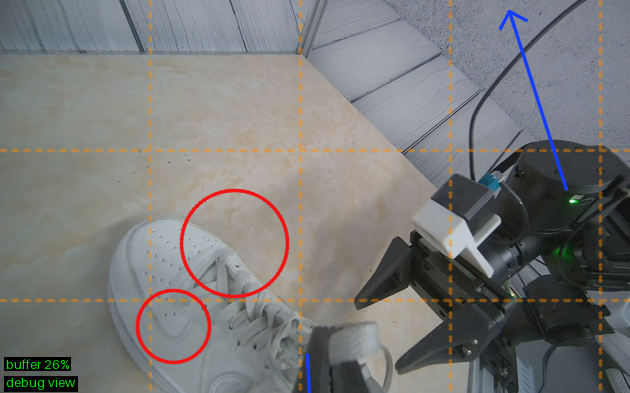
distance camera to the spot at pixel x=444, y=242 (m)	0.14
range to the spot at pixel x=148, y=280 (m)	0.17
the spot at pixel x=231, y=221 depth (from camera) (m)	0.28
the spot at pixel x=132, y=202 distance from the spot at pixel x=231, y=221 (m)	0.10
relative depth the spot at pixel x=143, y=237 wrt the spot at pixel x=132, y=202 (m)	-0.06
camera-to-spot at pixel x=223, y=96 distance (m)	0.39
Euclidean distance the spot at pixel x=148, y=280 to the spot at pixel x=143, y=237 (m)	0.03
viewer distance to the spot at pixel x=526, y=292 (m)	0.36
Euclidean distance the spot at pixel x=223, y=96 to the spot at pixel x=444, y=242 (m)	0.41
